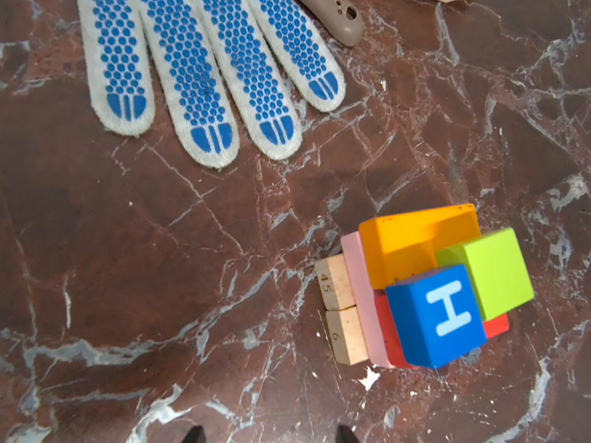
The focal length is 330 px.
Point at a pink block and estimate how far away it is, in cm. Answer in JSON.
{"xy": [367, 304], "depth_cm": 15.1}
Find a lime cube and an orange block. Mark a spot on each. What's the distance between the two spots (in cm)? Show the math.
Lime cube: at (498, 270), depth ≈ 13.3 cm
Orange block: at (403, 250), depth ≈ 13.8 cm
Offset in the image plane ≈ 3.8 cm
Depth offset = 13.8 - 13.3 = 0.5 cm
Distance = sqrt(offset in the image plane^2 + depth offset^2) = sqrt(3.8^2 + 0.5^2) = 3.8 cm
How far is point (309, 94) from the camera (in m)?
0.179
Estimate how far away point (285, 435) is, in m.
0.156
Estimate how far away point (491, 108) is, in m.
0.236
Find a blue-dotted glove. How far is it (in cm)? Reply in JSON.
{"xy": [198, 60], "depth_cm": 15.9}
